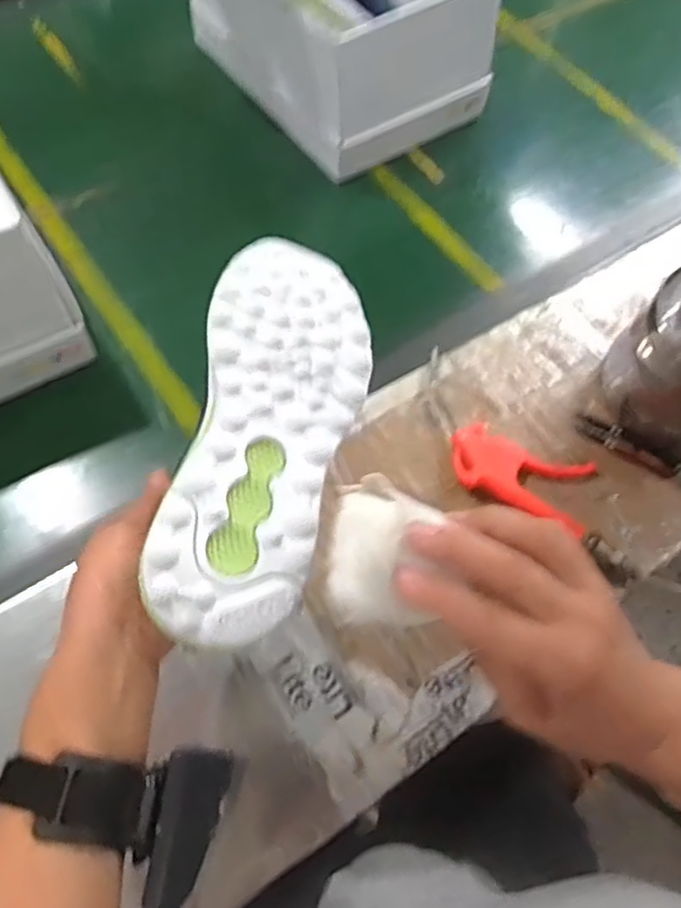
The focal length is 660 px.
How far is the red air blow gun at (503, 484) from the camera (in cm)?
56.2
